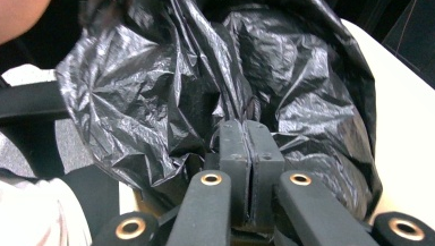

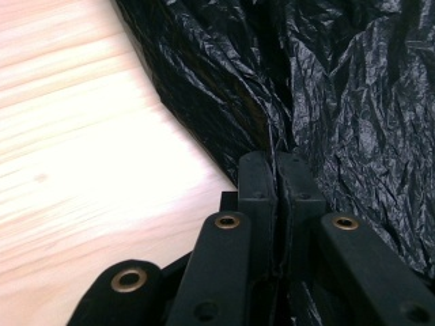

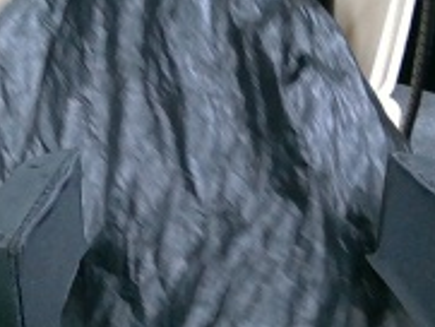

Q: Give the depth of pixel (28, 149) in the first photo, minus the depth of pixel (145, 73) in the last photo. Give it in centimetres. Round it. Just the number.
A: 35
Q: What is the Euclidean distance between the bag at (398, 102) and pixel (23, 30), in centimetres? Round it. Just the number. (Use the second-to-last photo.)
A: 21
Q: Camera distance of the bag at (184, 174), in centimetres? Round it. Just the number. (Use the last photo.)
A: 15
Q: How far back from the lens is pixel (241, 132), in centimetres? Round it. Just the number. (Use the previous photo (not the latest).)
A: 12
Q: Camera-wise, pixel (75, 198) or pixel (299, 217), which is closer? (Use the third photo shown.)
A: pixel (75, 198)
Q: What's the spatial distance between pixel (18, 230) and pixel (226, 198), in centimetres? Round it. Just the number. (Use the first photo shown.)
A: 37
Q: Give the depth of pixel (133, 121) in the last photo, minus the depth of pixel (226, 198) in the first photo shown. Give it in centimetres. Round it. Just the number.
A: 9
